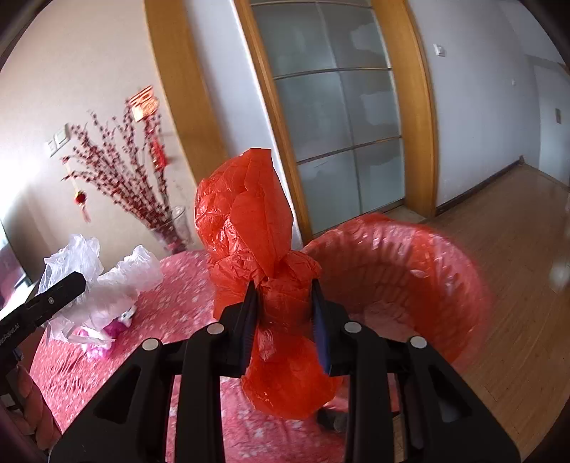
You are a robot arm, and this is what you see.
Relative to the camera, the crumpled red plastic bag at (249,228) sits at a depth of eleven centimetres.
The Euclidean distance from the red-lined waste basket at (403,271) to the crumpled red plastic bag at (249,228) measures thirty-three centimetres.
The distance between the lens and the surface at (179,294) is thirty-three centimetres.
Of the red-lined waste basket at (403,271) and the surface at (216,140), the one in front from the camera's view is the red-lined waste basket at (403,271).
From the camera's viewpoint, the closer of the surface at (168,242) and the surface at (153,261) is the surface at (153,261).
